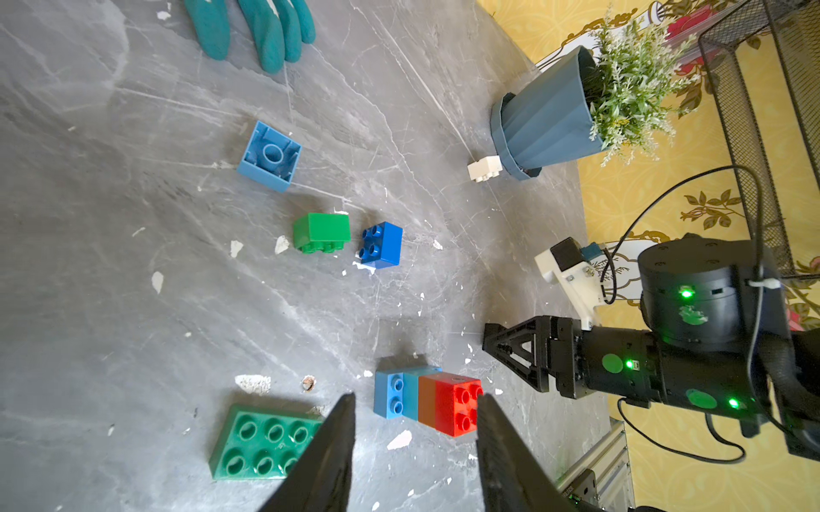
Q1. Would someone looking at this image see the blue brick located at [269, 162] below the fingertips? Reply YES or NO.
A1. NO.

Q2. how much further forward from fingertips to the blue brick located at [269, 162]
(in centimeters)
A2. 13.7 cm in the pointing direction.

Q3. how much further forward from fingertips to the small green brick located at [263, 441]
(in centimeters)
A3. 4.1 cm in the pointing direction.

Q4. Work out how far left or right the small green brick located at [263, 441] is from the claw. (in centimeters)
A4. 8.9 cm left, more or less.

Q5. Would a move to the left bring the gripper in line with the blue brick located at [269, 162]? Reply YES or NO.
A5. YES

